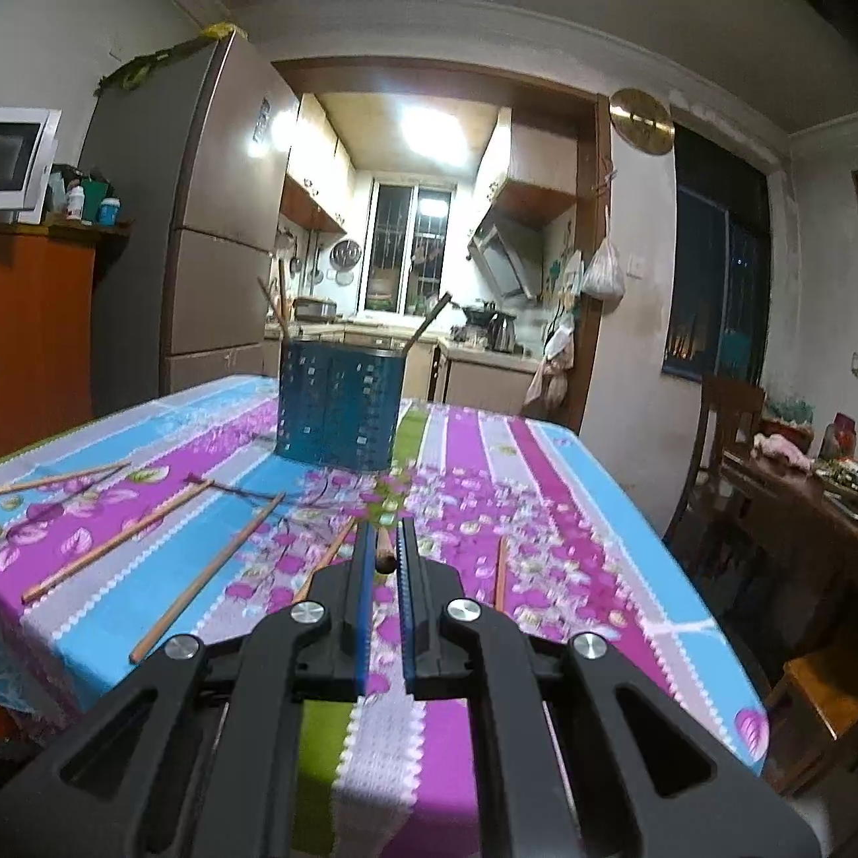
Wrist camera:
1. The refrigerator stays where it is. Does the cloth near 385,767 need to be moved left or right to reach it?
left
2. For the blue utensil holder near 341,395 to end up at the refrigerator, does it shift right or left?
left
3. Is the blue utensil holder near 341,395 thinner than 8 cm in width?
no
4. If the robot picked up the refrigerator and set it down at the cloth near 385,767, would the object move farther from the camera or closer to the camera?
closer
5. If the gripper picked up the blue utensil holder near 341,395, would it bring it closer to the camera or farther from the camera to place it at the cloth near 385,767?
closer
